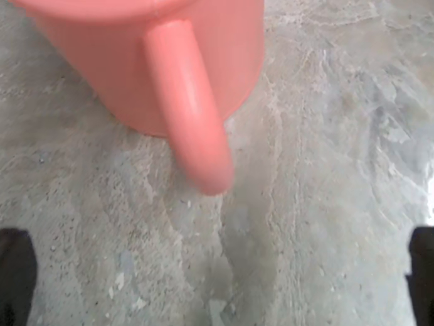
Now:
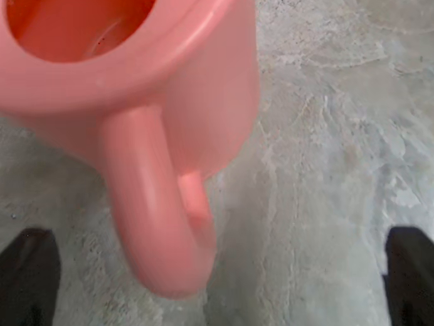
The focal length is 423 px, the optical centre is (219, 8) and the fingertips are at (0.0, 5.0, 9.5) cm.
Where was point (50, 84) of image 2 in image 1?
out of view
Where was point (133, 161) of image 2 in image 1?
[172, 64]
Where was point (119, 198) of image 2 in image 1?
[164, 100]
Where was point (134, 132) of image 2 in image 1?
[175, 41]
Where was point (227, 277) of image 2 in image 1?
[239, 208]
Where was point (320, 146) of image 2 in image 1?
[320, 93]
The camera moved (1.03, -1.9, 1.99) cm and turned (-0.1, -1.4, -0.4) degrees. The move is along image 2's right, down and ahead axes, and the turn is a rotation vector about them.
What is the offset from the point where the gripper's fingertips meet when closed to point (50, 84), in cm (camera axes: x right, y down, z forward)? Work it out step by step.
In image 1: out of view, so can't triangulate
Depth ≈ 9.4 cm
Right of the camera = (x - centre x) * depth / focal length = (50 - 219) * 9.4 / 423 = -3.8 cm
Down from the camera = (y - centre y) * depth / focal length = (84 - 8) * 9.4 / 423 = 1.7 cm
Offset = (right, down, depth) - fingertips = (-3.8, 1.7, 9.4) - (0.0, 5.0, 9.5) = (-3.8, -3.3, -0.1) cm
Between the fingers? no
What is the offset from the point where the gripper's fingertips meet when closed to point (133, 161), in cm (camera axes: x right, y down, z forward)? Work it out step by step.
In image 1: (172, 64)
Lens distortion: small
Corrected for the turn = (172, 64) rotated by (0.1, 1.4, 0.4) degrees = (182, 63)
Shift in y = 63 - 161 = -98 px
Pixels from centre = 63 - 8 = 55 px
Depth = (focal length * move down - pixels from centre * move ahead) / shift = (423 * (-1.9) - 55 * 1.99) / (-98) = (-803.7 - 109.45) / (-98) = -913.15 / (-98) = 9.3 cm
Right of the camera ≈ -1.9 cm
Down from the camera ≈ 3.2 cm
Offset = (right, down, depth) - fingertips = (-1.9, 3.2, 9.3) - (0.0, 5.0, 9.5) = (-1.9, -1.8, -0.2) cm
Between the fingers? maybe
